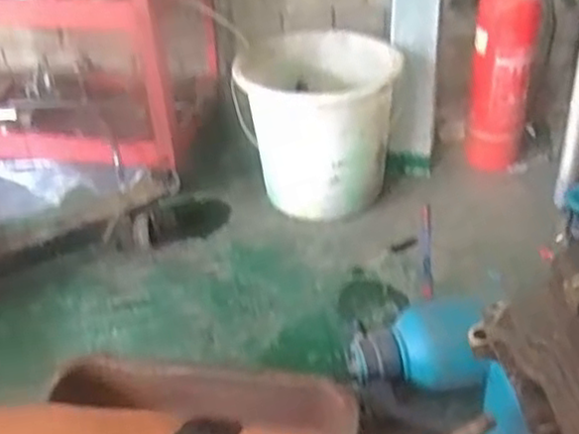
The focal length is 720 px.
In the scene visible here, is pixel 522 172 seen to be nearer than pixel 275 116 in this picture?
No

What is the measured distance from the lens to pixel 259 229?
145.5 centimetres

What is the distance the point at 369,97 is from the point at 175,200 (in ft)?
1.645

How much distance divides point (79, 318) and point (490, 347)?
1.078 metres

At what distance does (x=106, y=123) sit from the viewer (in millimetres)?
1526

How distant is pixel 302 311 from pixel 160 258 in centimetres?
30.1

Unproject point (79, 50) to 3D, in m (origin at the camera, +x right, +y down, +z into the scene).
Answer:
(-0.505, -0.405, 1.766)

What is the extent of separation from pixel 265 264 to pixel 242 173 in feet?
0.884

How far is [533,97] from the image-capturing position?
1681mm

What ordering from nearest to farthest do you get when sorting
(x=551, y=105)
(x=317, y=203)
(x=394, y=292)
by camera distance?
(x=394, y=292) → (x=317, y=203) → (x=551, y=105)

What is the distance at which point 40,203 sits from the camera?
156.9cm

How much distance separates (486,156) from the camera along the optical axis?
1.608 m

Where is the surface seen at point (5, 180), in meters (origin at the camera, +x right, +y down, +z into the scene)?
(-0.603, -0.078, 1.573)

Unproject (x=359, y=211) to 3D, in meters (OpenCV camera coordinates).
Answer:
(0.146, -0.012, 1.499)

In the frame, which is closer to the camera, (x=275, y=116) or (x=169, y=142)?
(x=275, y=116)

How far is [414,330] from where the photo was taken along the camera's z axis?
107.3 centimetres

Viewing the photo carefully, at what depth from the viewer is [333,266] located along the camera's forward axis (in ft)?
4.549

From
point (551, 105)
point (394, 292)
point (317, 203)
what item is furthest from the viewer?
point (551, 105)

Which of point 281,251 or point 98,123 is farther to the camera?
point 98,123

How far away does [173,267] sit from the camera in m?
1.365

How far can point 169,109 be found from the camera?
60.90 inches

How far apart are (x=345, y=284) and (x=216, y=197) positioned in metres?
0.378

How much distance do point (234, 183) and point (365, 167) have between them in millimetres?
317
